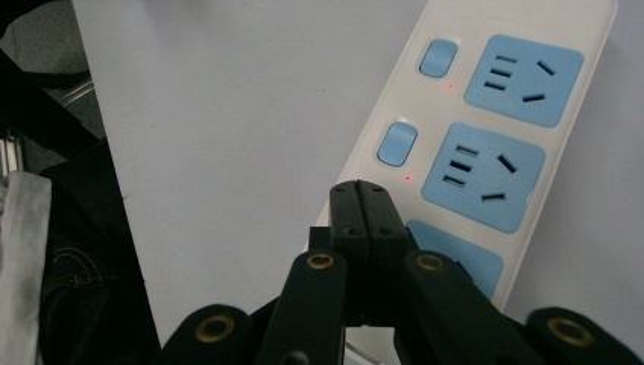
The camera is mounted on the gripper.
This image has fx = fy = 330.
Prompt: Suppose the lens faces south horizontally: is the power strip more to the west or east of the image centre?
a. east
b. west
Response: b.

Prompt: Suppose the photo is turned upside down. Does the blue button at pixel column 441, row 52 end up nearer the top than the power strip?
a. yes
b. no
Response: b.

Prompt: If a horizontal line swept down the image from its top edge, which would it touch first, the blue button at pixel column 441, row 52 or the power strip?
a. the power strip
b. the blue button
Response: b.

